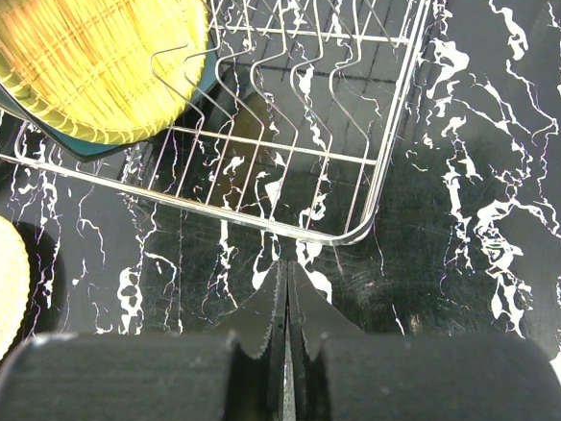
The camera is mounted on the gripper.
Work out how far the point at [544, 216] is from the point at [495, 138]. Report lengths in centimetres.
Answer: 6.9 centimetres
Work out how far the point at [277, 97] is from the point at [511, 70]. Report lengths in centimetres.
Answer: 19.9 centimetres
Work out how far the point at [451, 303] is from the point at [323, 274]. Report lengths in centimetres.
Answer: 9.6 centimetres
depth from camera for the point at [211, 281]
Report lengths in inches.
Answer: 12.6 inches
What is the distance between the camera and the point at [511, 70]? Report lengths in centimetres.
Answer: 30.0 centimetres
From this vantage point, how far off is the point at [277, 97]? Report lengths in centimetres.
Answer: 35.6 centimetres
